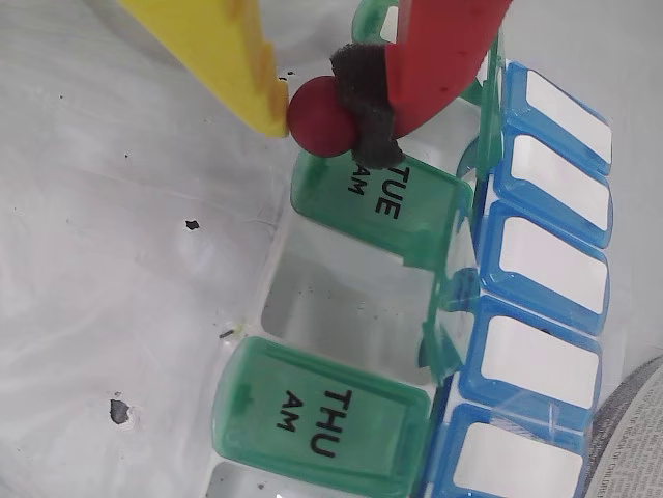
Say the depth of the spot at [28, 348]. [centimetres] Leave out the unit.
11.4
